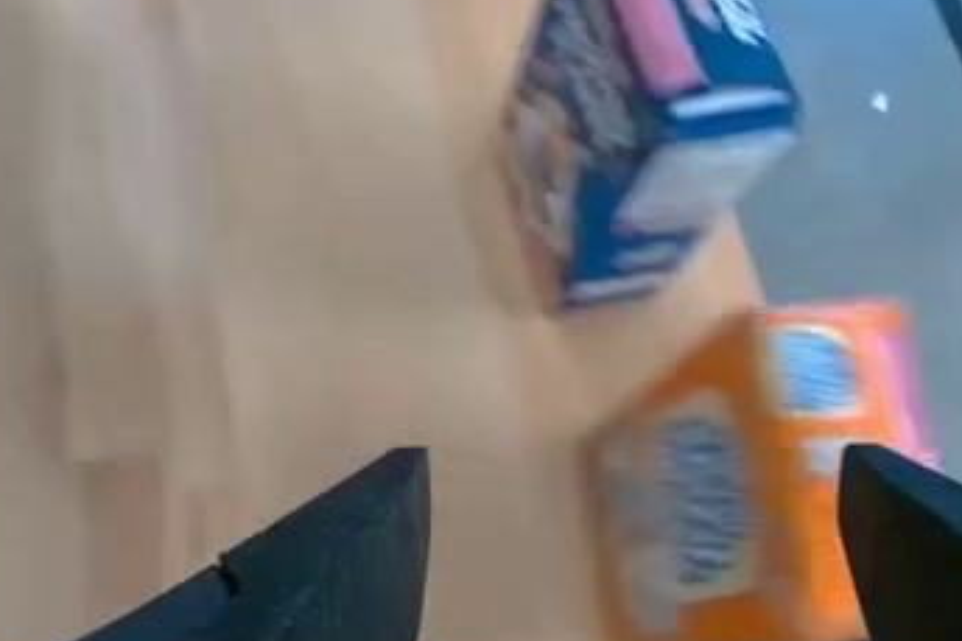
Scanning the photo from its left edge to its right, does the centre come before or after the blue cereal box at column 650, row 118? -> before
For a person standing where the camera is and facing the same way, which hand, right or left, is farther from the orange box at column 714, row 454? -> left
